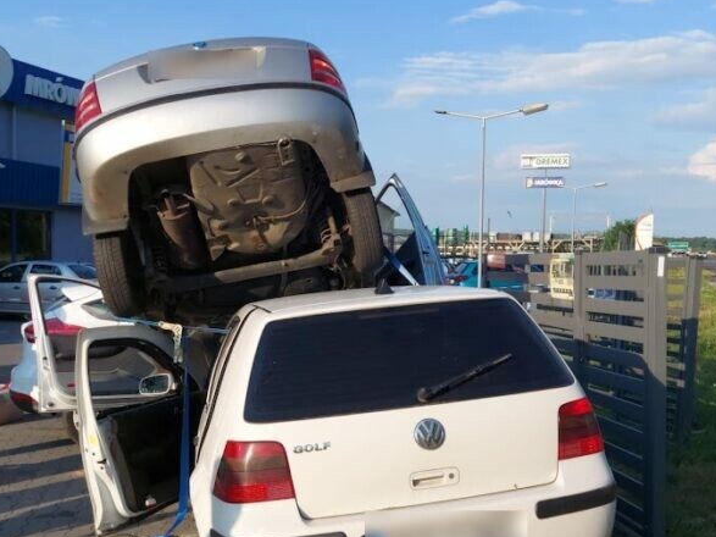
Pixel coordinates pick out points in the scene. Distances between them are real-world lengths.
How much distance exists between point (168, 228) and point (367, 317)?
2269 millimetres

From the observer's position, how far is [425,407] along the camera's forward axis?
11.8 ft

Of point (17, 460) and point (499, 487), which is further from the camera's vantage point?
point (17, 460)

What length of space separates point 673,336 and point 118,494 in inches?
187

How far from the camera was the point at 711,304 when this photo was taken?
82.1 feet

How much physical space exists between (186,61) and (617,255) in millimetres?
2836

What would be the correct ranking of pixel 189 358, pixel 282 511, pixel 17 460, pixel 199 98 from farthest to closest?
1. pixel 17 460
2. pixel 189 358
3. pixel 199 98
4. pixel 282 511

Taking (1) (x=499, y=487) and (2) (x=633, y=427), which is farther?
(2) (x=633, y=427)

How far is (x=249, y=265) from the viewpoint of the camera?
6159mm

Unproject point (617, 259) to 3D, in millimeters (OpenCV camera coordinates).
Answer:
(1585, -56, 5538)

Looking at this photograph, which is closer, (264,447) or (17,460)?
(264,447)

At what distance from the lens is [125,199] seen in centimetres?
551

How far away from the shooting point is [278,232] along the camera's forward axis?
5.81m

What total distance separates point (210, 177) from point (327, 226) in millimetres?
953

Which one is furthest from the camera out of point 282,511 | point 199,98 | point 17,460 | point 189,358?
point 17,460

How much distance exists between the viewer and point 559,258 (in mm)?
6718

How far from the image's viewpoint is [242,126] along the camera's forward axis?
5204 millimetres

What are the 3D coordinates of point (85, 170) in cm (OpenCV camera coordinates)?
(-161, -58, 549)

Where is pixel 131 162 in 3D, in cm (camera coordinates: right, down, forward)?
(-130, -60, 530)

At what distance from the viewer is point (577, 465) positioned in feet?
12.1

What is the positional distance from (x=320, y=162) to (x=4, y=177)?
2178cm

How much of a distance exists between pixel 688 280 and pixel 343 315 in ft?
15.2

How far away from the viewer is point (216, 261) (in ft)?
20.4
